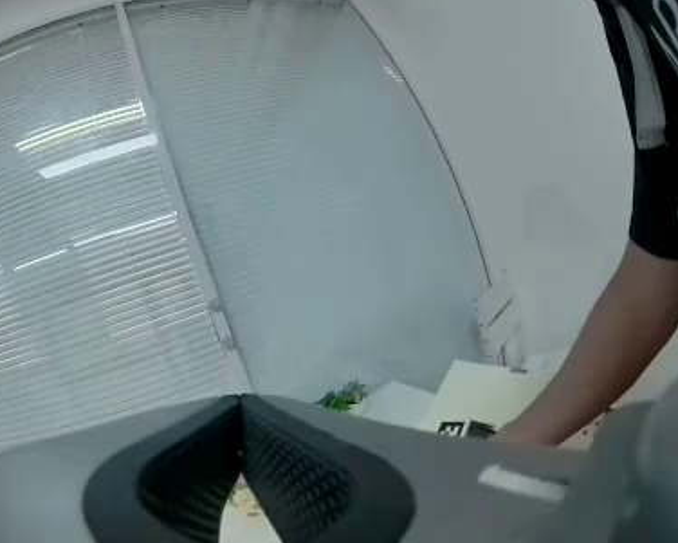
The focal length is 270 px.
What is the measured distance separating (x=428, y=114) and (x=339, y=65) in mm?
433

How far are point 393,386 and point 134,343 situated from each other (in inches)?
29.79

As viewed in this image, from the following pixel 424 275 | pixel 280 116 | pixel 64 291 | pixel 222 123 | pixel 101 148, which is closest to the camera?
pixel 64 291

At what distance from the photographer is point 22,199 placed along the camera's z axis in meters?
0.372

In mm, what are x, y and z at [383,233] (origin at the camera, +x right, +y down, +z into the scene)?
(147, -124, 928)

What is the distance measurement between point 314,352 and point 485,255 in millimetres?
874

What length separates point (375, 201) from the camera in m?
0.929

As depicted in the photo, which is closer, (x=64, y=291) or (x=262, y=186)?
(x=64, y=291)

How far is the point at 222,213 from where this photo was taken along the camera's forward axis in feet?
2.206

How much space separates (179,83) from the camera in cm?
63.6

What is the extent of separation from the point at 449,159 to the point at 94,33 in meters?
1.450

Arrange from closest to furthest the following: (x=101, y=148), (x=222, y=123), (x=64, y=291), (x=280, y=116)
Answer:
(x=64, y=291) → (x=101, y=148) → (x=222, y=123) → (x=280, y=116)

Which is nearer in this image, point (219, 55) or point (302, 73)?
point (219, 55)

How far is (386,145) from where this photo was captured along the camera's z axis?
0.991m

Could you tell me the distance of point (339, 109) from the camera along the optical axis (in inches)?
35.85

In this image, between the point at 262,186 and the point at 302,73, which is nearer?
the point at 262,186

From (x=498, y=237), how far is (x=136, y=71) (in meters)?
1.501

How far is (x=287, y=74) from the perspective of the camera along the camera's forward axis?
82.8 centimetres

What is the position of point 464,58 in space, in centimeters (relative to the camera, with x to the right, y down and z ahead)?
(61.2, -90.2, 104.5)

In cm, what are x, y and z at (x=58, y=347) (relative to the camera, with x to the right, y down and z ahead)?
(-64.9, 19.5, 40.9)

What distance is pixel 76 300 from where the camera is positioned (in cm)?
44.6

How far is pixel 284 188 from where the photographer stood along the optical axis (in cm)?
77.1

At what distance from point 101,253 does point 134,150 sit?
30.1 cm
